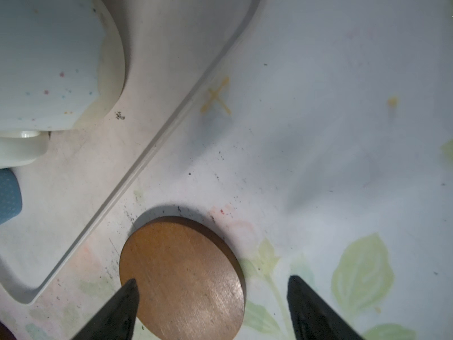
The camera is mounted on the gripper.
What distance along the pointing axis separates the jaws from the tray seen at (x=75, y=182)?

0.092 metres

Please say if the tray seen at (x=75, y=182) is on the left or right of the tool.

left

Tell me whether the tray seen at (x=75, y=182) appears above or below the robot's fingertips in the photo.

above

